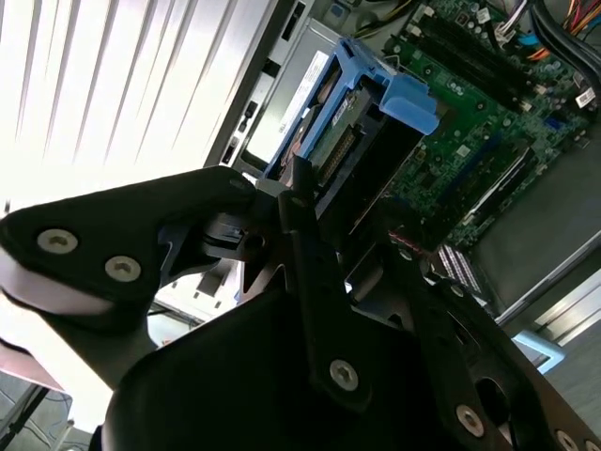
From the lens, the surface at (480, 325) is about 10.5 centimetres away.
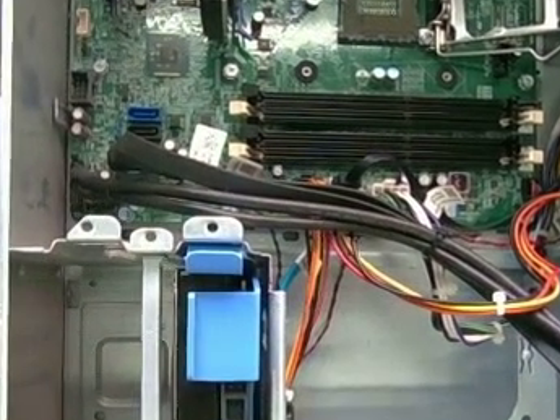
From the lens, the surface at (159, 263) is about 18.9 centimetres away.
